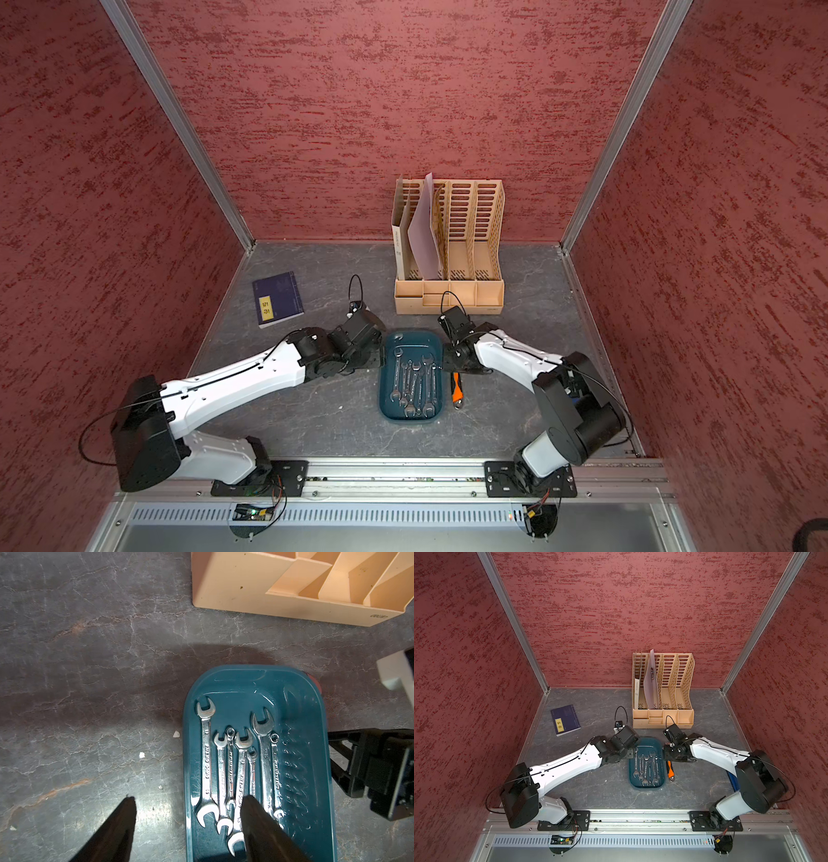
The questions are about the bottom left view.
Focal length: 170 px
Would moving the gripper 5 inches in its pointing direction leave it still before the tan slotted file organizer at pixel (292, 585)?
Yep.
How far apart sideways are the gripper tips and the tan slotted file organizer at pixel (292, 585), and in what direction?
5.8 inches right.
